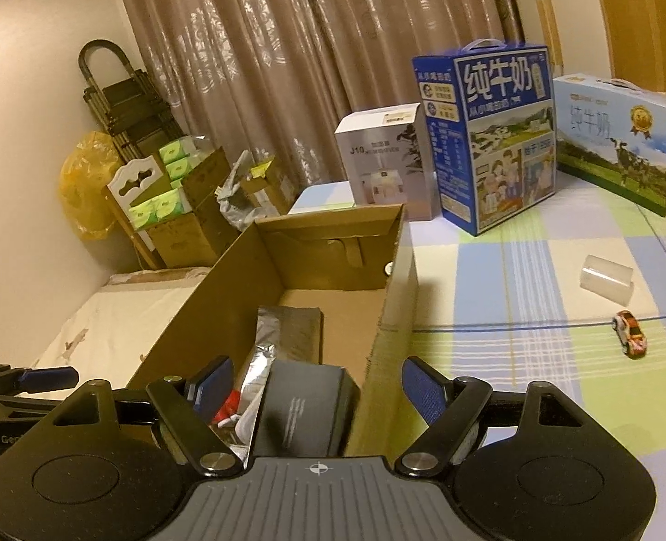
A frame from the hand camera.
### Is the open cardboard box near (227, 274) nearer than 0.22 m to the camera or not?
No

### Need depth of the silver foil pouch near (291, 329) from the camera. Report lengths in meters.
0.40 m.

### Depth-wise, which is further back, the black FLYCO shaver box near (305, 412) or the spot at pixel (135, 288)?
I'd go with the spot at pixel (135, 288).

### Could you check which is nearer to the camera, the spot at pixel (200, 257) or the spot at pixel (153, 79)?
That would be the spot at pixel (200, 257).

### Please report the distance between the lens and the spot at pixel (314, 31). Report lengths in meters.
About 1.23 m from the camera.

